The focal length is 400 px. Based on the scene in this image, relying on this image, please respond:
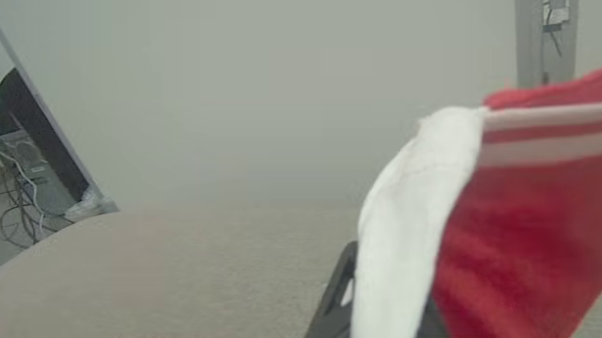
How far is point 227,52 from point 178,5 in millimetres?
107

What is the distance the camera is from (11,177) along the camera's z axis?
1.530 metres

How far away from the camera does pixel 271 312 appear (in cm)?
31.2

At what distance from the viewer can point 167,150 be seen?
0.925 m

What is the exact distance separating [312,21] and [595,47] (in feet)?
1.310

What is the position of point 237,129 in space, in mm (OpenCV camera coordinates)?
(-119, -72, 813)

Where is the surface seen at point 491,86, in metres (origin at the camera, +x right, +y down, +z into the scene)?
(0.271, -0.121, 0.558)

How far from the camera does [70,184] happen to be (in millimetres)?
1541

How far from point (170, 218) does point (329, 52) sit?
13.49 inches

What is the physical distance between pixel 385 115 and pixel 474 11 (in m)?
0.199

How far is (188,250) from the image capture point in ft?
1.528

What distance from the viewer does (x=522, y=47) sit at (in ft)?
1.712

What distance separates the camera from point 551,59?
20.14 inches

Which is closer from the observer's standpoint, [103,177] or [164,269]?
[164,269]

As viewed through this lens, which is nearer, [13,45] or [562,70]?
[562,70]

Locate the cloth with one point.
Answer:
(504, 217)

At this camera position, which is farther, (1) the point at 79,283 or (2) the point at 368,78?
(2) the point at 368,78

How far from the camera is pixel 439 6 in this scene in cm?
55.3
